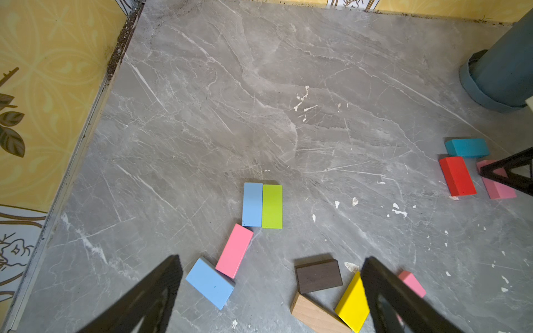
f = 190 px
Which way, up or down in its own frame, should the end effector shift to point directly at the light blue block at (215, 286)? down
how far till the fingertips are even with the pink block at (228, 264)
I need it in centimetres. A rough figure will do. 10
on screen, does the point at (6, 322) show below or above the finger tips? below
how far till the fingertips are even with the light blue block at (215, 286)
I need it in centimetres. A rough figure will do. 9
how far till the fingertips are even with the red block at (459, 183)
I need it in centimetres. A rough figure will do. 19
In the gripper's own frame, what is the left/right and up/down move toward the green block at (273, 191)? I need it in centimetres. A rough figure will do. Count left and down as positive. [-1, +8]
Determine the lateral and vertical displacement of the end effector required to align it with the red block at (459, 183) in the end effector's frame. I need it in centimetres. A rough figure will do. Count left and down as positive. [-31, +8]
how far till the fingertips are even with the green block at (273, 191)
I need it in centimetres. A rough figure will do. 17
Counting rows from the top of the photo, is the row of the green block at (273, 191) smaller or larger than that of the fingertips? smaller
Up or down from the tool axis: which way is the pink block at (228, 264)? down
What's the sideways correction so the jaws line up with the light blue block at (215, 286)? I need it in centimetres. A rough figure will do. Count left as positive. +7
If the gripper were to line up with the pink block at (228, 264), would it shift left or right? left
